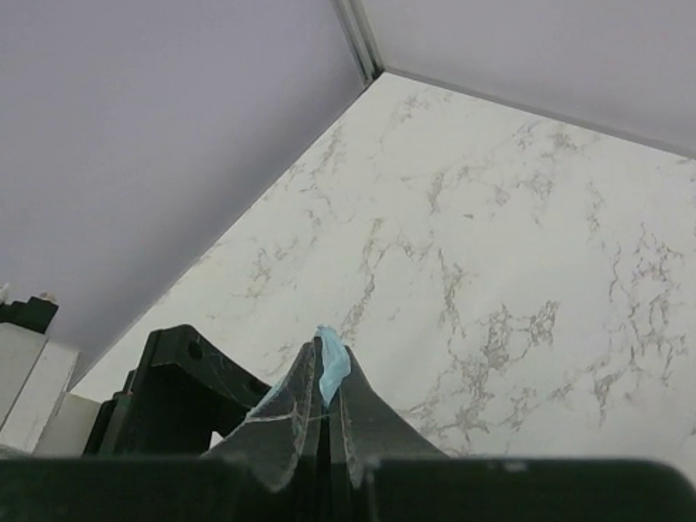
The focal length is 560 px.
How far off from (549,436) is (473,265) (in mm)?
201

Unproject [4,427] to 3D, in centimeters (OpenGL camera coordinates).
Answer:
(-9.3, -4.5, -14.5)

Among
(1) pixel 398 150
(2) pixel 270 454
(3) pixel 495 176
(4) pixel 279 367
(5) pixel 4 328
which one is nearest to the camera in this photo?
(2) pixel 270 454

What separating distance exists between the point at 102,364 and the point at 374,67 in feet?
1.99

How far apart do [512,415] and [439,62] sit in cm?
51.2

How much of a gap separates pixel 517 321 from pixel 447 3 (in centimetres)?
40.9

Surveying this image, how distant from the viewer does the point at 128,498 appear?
0.03 m

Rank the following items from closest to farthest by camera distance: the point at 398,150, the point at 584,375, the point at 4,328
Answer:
1. the point at 4,328
2. the point at 584,375
3. the point at 398,150

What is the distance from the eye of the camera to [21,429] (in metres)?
0.15

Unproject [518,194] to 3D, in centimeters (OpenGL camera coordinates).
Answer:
(19.6, 7.6, -64.4)

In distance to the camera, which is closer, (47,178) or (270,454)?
(270,454)

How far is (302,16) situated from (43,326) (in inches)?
28.69

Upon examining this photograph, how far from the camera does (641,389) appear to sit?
0.48 meters

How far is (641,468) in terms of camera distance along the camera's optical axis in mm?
34

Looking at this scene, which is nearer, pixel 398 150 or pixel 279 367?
pixel 279 367

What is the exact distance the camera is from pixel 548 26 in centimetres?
62.0

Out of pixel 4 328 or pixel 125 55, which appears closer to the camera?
pixel 4 328

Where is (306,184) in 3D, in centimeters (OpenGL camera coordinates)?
(-5.9, 10.7, -78.1)

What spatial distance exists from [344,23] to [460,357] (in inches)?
21.66

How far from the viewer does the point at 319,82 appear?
867 mm

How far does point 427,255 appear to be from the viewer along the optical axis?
25.15 inches

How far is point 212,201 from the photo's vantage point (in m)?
0.82

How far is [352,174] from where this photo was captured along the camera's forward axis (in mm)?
760
